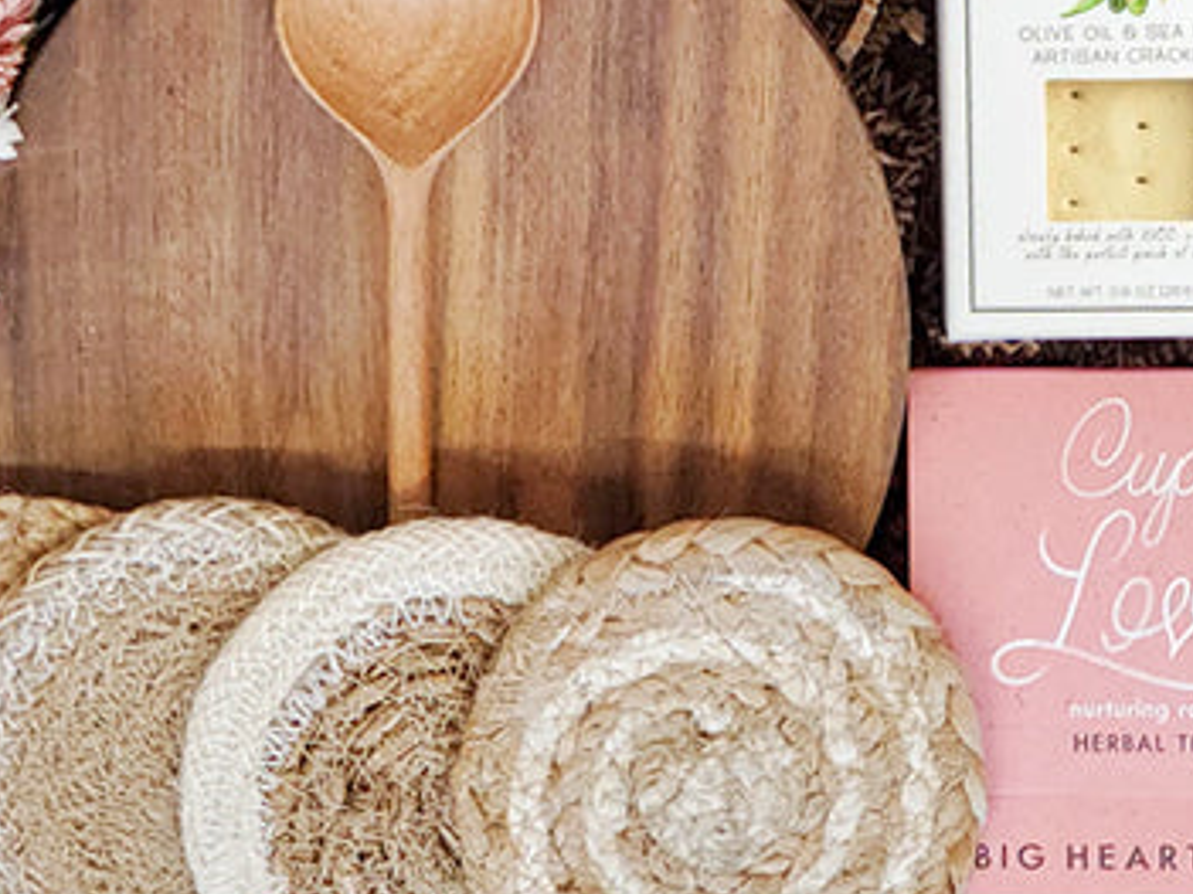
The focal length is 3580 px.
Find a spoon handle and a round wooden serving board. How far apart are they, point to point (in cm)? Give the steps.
Spoon handle: pixel (409, 338), depth ≈ 69.3 cm
Round wooden serving board: pixel (552, 219), depth ≈ 70.2 cm
Gap in the image plane ≈ 3.5 cm
Depth gap = 70.2 − 69.3 = 0.9 cm
Distance = √(gap in the image plane² + depth gap²) = √(3.5² + 0.9²) = 3.6 cm
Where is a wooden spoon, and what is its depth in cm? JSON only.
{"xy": [406, 96], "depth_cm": 69.3}
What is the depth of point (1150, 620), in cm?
69.7
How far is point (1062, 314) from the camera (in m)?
0.70
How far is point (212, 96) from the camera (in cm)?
70.4
